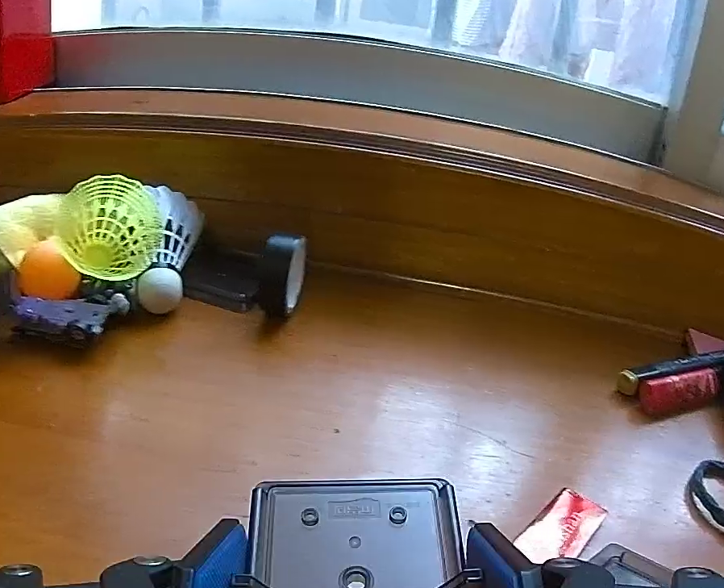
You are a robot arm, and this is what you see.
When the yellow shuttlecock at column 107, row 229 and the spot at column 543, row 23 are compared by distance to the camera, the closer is the yellow shuttlecock at column 107, row 229.
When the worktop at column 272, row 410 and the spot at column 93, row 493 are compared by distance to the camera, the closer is the spot at column 93, row 493.
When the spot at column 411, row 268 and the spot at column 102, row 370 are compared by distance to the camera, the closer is the spot at column 102, row 370.
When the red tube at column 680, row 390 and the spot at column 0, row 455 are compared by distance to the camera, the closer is the spot at column 0, row 455.
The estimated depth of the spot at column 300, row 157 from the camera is 38.3 centimetres.
